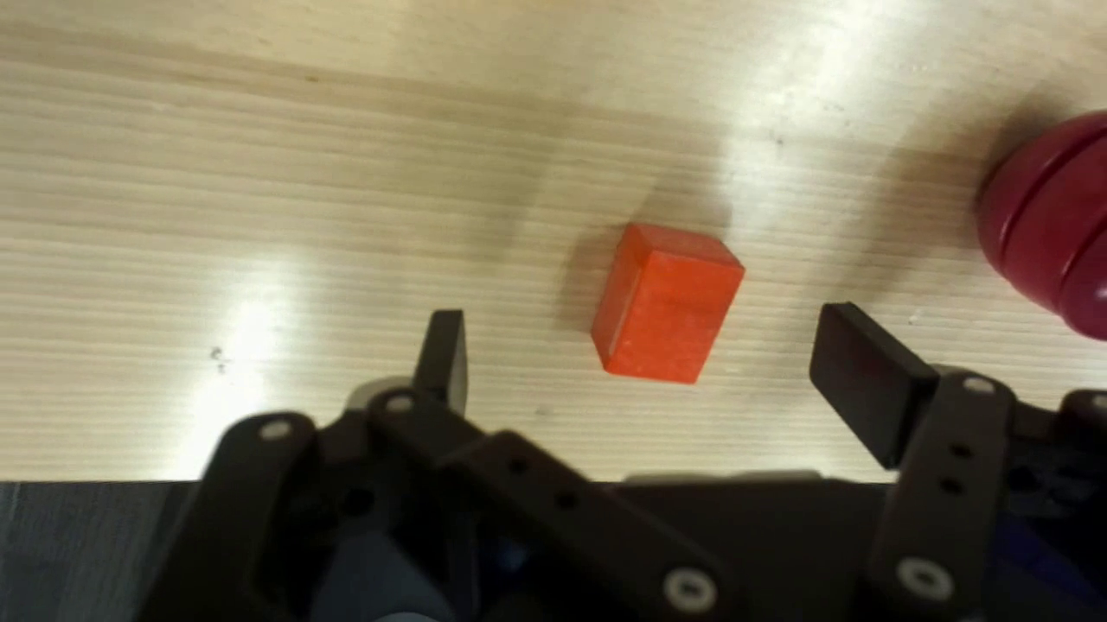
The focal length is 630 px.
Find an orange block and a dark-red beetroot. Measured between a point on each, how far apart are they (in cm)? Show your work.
Orange block: pixel (675, 312), depth ≈ 18.0 cm
Dark-red beetroot: pixel (1059, 228), depth ≈ 16.6 cm
Gap in the image plane ≈ 10.0 cm
Depth gap = 18.0 - 16.6 = 1.4 cm
Total distance = sqrt(gap in the image plane^2 + depth gap^2) = sqrt(10.0^2 + 1.4^2) = 10.1 cm
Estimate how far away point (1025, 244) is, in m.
0.18
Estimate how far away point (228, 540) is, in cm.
8.0
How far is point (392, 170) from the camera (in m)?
0.17
